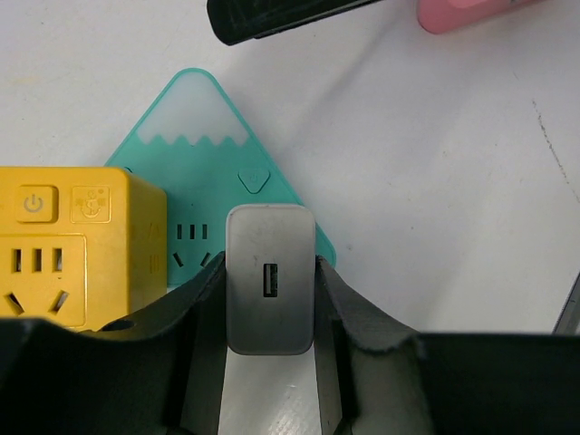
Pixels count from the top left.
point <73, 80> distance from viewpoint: 0.23 m
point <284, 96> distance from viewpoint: 0.25 m
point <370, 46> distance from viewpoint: 0.27 m
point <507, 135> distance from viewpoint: 0.26 m
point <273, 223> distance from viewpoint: 0.12 m
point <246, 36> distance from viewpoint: 0.10 m
